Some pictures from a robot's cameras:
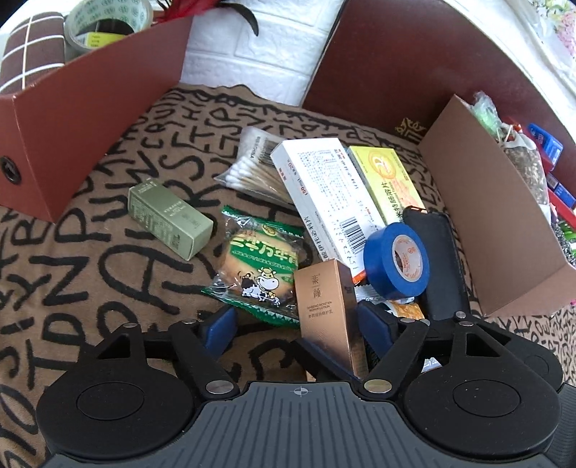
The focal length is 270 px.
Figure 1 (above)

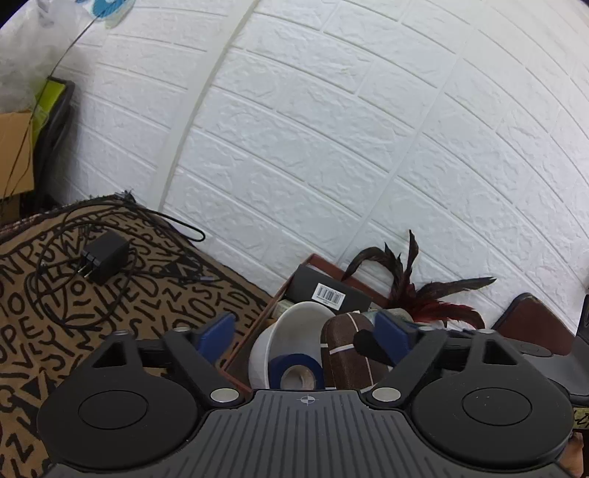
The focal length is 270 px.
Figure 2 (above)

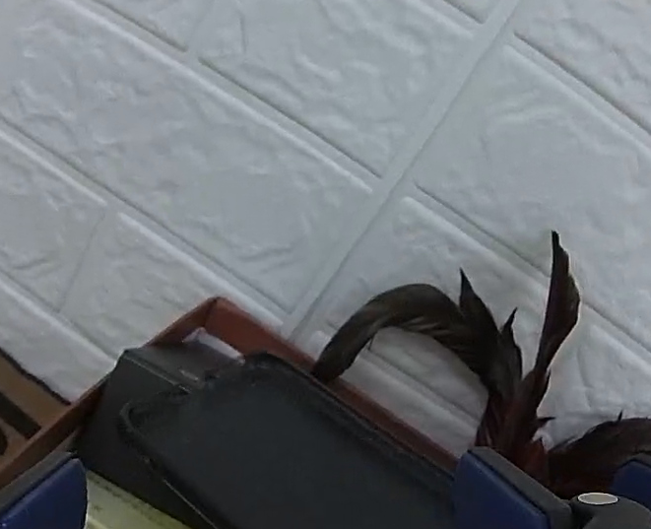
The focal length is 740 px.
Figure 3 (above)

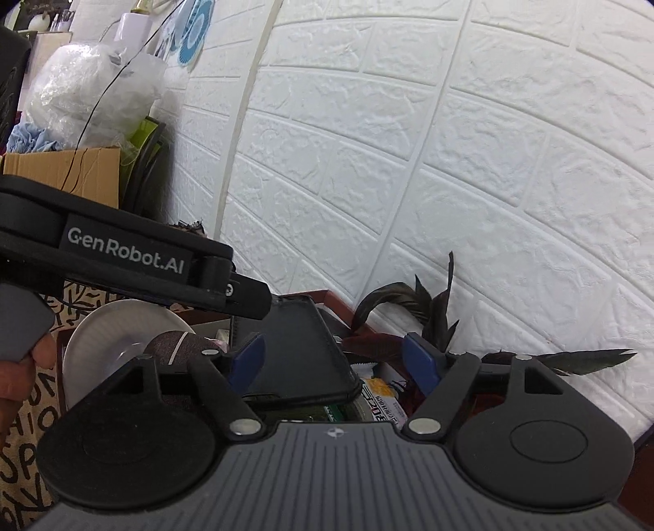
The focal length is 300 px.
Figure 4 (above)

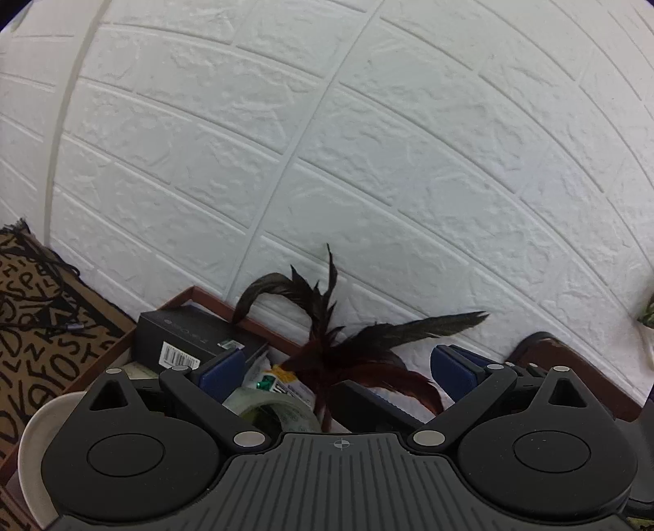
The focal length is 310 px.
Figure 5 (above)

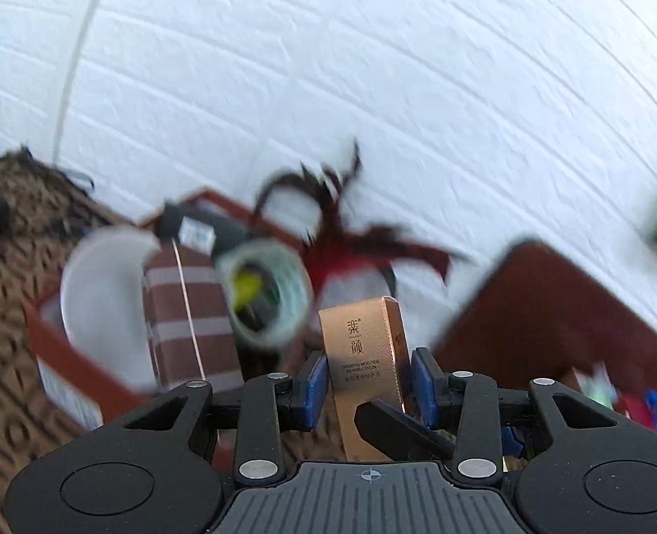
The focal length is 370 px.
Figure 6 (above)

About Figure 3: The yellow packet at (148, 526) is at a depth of 0.23 metres.
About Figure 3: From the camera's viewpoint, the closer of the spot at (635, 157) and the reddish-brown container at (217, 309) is the spot at (635, 157).
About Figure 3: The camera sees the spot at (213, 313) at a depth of 0.34 metres.
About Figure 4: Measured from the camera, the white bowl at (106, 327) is 0.17 metres away.
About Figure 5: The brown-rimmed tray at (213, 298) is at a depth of 0.31 metres.
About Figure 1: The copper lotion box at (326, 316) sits 0.15 metres from the camera.
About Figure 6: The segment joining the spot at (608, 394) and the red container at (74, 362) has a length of 0.60 metres.
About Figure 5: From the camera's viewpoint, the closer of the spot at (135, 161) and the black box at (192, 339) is the black box at (192, 339).
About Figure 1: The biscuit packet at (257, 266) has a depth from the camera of 0.16 metres.
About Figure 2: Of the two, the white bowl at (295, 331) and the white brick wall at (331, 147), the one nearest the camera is the white bowl.
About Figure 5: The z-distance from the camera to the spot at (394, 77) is 0.22 metres.
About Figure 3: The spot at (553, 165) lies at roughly 0.29 metres from the camera.
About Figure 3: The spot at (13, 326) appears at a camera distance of 0.37 metres.
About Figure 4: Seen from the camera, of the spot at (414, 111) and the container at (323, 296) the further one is the container at (323, 296).
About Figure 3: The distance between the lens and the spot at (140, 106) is 0.32 metres.
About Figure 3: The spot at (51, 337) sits 0.37 metres from the camera.
